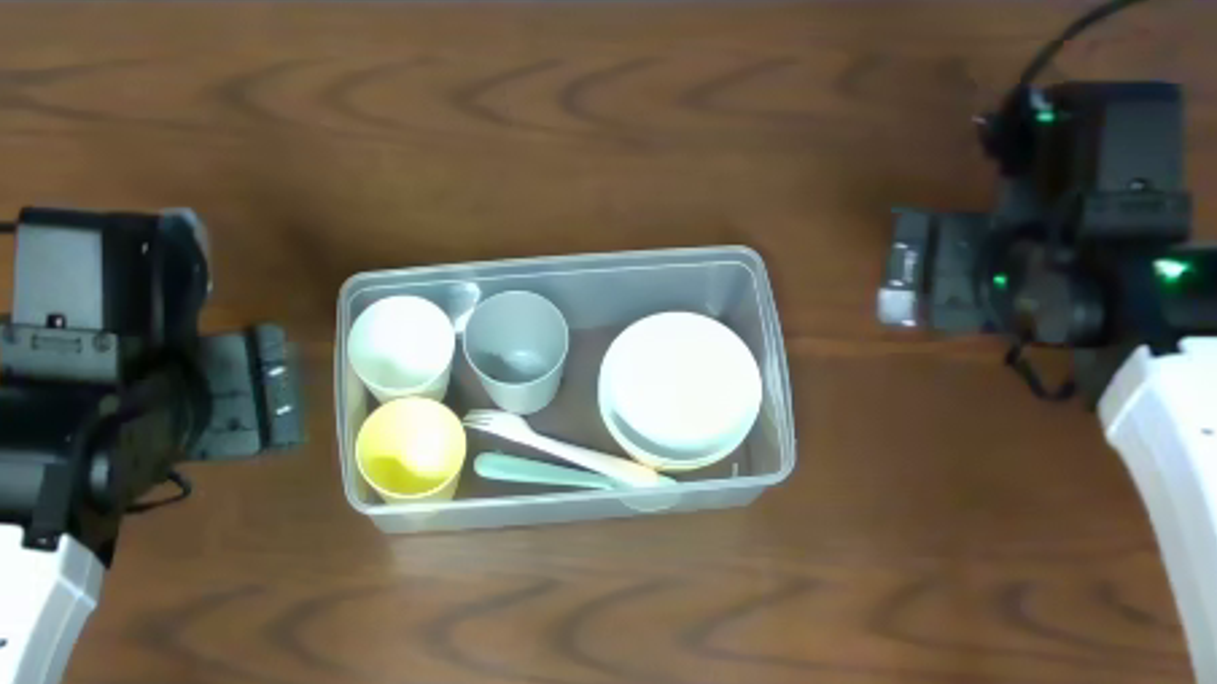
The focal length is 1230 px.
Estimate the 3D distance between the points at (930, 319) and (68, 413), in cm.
47.2
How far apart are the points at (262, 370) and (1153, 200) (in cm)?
43.9
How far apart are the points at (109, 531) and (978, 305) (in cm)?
48.5
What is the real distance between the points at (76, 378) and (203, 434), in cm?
13.0
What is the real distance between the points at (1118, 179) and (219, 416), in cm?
44.5
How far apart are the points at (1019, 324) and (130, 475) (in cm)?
45.3
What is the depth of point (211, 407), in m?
0.632
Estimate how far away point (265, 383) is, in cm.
65.1
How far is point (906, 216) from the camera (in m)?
0.704
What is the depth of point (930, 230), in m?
0.705
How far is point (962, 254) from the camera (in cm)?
68.8
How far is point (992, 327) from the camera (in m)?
0.696
